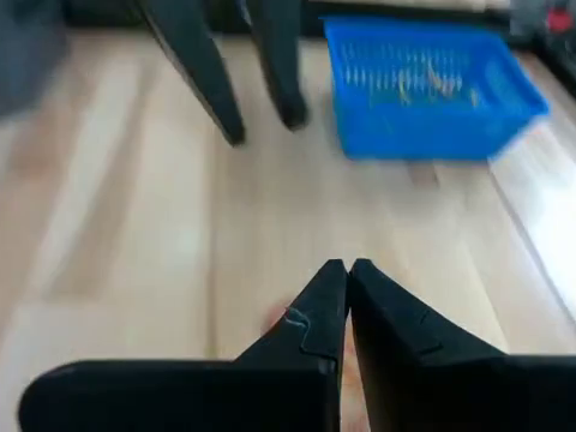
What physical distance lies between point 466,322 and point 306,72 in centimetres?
26.3

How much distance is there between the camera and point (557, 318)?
0.22 meters

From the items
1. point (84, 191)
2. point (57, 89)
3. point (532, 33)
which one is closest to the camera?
point (84, 191)

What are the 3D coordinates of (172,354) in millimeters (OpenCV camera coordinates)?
(-58, 69, 200)

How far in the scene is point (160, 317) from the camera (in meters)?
0.21

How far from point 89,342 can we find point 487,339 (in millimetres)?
212

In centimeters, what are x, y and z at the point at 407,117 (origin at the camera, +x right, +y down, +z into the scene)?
(8.1, -6.7, 26.0)

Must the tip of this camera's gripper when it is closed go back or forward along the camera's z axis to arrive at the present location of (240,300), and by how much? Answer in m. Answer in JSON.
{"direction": "forward", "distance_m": 0.111}

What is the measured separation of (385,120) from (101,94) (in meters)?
0.23

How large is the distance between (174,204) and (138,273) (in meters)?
0.05

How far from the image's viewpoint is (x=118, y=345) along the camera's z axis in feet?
0.66

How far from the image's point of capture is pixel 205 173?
27.8cm

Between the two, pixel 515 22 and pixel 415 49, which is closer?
pixel 415 49

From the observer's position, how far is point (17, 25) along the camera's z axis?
27.8 centimetres

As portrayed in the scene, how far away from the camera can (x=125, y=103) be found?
32.0 centimetres

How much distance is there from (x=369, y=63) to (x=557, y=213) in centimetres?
19.5

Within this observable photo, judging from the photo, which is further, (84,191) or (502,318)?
(84,191)

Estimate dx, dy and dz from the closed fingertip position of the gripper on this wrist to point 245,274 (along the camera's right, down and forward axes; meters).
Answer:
(-0.043, 0.016, 0.122)

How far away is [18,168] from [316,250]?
205 mm

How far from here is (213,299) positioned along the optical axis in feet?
0.72

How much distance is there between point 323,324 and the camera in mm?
68

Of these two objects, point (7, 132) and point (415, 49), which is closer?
point (7, 132)

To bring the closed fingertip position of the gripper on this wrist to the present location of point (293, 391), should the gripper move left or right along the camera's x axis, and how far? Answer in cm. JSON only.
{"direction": "left", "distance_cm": 1.8}

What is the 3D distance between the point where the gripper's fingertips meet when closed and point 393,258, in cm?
14.3

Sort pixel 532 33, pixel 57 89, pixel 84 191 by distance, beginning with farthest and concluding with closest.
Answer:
pixel 532 33
pixel 57 89
pixel 84 191

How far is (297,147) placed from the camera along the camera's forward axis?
302 millimetres

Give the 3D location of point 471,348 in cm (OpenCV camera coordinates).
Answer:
(2.9, 2.1, 5.9)
